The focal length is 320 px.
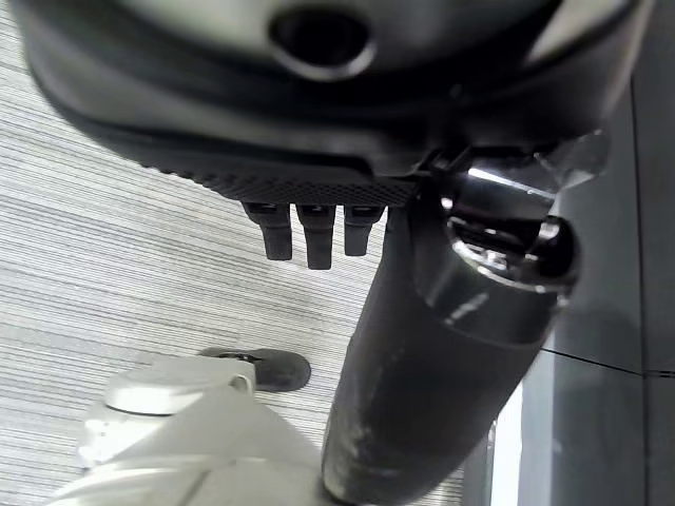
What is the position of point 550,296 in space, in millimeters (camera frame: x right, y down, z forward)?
(42, 7, 69)

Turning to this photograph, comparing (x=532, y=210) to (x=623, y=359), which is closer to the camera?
(x=532, y=210)

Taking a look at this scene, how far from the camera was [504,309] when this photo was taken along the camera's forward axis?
2.77 inches

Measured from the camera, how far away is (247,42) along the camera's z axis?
4.6 centimetres

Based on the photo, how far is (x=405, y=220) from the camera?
81 millimetres

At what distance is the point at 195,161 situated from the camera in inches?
2.62

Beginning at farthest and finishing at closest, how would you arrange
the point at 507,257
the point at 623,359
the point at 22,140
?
1. the point at 623,359
2. the point at 22,140
3. the point at 507,257

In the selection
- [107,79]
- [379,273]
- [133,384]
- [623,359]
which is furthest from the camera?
[623,359]

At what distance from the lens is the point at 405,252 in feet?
0.262

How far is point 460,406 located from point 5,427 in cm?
64.6

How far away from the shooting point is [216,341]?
54.0 cm

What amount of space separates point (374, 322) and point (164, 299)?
0.537 metres

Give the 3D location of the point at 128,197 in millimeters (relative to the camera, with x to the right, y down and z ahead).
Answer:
(-374, -112, 536)

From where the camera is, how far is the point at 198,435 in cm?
18.0

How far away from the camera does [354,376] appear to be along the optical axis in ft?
0.327

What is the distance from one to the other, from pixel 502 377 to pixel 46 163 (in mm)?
698

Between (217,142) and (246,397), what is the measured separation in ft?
0.759

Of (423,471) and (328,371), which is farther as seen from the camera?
(328,371)

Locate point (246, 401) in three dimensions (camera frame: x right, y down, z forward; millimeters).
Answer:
(-79, 100, 238)

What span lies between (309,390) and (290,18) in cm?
59.7

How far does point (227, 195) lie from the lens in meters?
0.088
